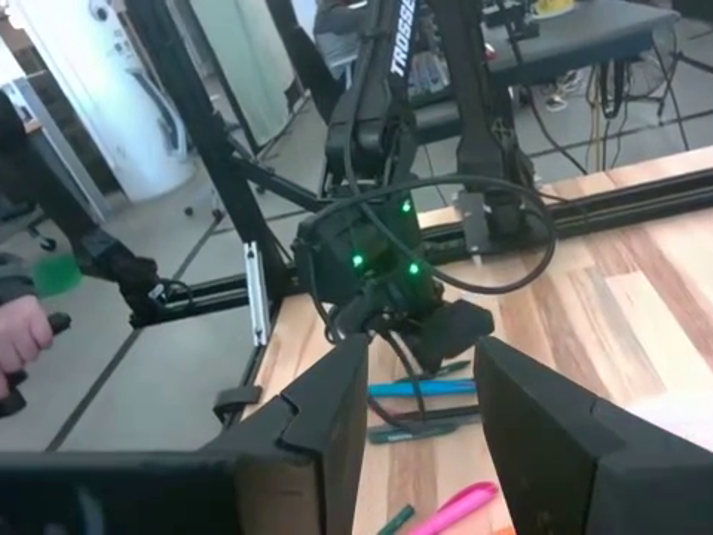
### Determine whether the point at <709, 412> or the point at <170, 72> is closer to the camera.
the point at <709, 412>

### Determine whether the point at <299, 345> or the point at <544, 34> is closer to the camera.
the point at <299, 345>

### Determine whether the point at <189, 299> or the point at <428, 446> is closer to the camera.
the point at <428, 446>

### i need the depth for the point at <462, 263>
70.1 centimeters

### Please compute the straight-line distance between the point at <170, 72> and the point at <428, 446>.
53.0 centimeters

